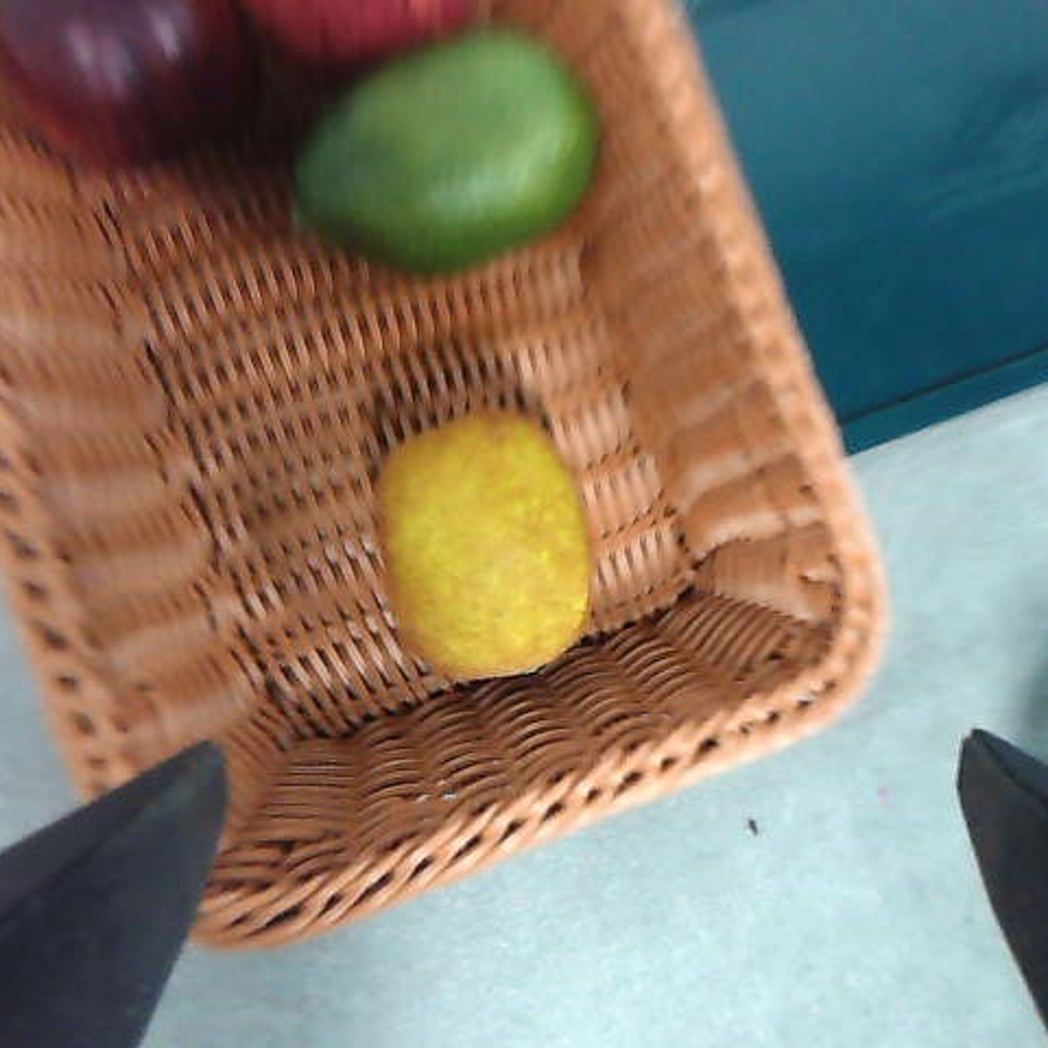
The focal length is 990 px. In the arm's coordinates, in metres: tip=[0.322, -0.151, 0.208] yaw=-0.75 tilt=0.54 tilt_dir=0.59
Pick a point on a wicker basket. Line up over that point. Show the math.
Wicker basket: pixel (756, 470)
Going straight down, the gripper lands at: (532, 725)
Gap right in the picture ~ 0.060 m
Gap up in the picture ~ 0.067 m
Picture right, in the arm's axes = (cos(yaw), sin(yaw)) = (cos(-0.75), sin(-0.75)) = (0.732, -0.682)
Picture up, in the arm's axes = (-sin(yaw), cos(yaw)) = (0.682, 0.732)
Move = gap right * picture right + gap up * picture up = 0.060 * (0.732, -0.682) + 0.067 * (0.682, 0.732) = (0.090, 0.008) m
Target = tip + move = (0.322, -0.151) + (0.090, 0.008) = (0.412, -0.143) m
Length of the move = sqrt(0.090**2 + 0.008**2) = 0.090 m
Lined up to begin with (within 0.02 m)? 0.090 >= 0.02, so no
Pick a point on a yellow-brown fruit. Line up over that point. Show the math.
Yellow-brown fruit: pixel (483, 546)
Going straight down, the gripper lands at: (532, 725)
Gap right in the picture ~ -0.014 m
Gap up in the picture ~ 0.044 m
Picture right, in the arm's axes = (cos(yaw), sin(yaw)) = (cos(-0.75), sin(-0.75)) = (0.732, -0.682)
Picture up, in the arm's axes = (-sin(yaw), cos(yaw)) = (0.682, 0.732)
Move = gap right * picture right + gap up * picture up = -0.014 * (0.732, -0.682) + 0.044 * (0.682, 0.732) = (0.020, 0.042) m
Target = tip + move = (0.322, -0.151) + (0.020, 0.042) = (0.342, -0.109) m
Length of the move = sqrt(0.020**2 + 0.042**2) = 0.047 m
Lined up to begin with (within 0.02 m)? 0.047 >= 0.02, so no
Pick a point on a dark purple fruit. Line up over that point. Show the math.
Dark purple fruit: pixel (110, 55)
Going straight down, the gripper lands at: (532, 725)
Gap right in the picture ~ -0.103 m
Gap up in the picture ~ 0.159 m
Picture right, in the arm's axes = (cos(yaw), sin(yaw)) = (cos(-0.75), sin(-0.75)) = (0.732, -0.682)
Picture up, in the arm's axes = (-sin(yaw), cos(yaw)) = (0.682, 0.732)
Move = gap right * picture right + gap up * picture up = -0.103 * (0.732, -0.682) + 0.159 * (0.682, 0.732) = (0.033, 0.187) m
Target = tip + move = (0.322, -0.151) + (0.033, 0.187) = (0.355, 0.036) m
Length of the move = sqrt(0.033**2 + 0.187**2) = 0.190 m
Lined up to begin with (within 0.02 m)? 0.190 >= 0.02, so no
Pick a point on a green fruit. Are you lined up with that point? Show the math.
Green fruit: pixel (450, 147)
Going straight down, the gripper lands at: (532, 725)
Gap right in the picture ~ -0.022 m
Gap up in the picture ~ 0.144 m
Picture right, in the arm's axes = (cos(yaw), sin(yaw)) = (cos(-0.75), sin(-0.75)) = (0.732, -0.682)
Picture up, in the arm's axes = (-sin(yaw), cos(yaw)) = (0.682, 0.732)
Move = gap right * picture right + gap up * picture up = -0.022 * (0.732, -0.682) + 0.144 * (0.682, 0.732) = (0.082, 0.120) m
Target = tip + move = (0.322, -0.151) + (0.082, 0.120) = (0.404, -0.031) m
Length of the move = sqrt(0.082**2 + 0.120**2) = 0.145 m
Lined up (within 0.02 m)? 0.145 >= 0.02, so no
